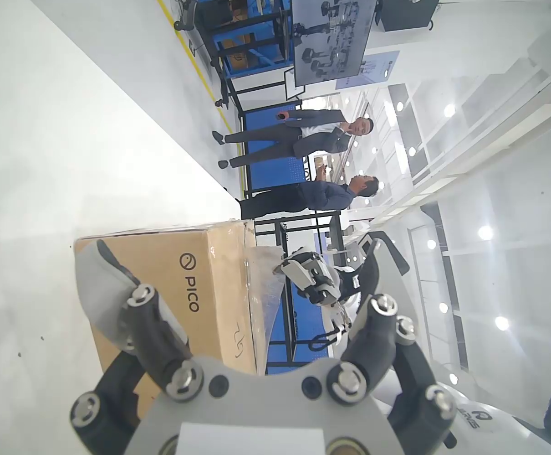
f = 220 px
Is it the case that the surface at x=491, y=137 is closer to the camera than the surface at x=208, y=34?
no

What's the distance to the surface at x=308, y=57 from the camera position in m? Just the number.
2.63

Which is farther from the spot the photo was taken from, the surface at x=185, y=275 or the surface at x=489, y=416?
surface at x=489, y=416

